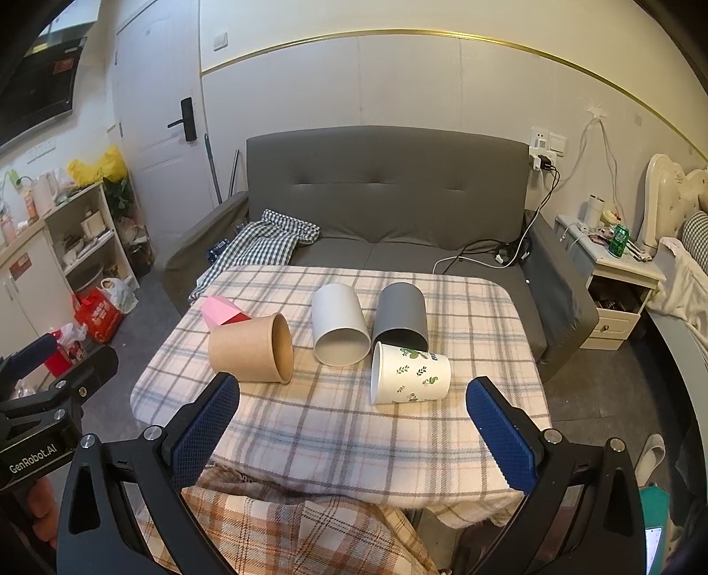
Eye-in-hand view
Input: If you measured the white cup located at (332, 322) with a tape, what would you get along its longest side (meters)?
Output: Around 0.115m.
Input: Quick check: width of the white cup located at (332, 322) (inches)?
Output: Around 2.6in.
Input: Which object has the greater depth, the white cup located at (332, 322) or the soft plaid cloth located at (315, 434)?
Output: The white cup.
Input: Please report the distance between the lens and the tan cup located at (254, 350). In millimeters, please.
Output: Around 288mm.
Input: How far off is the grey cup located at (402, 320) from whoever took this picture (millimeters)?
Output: Around 322mm.
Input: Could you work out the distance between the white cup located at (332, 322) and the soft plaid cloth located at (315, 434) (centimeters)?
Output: Around 13.4cm.
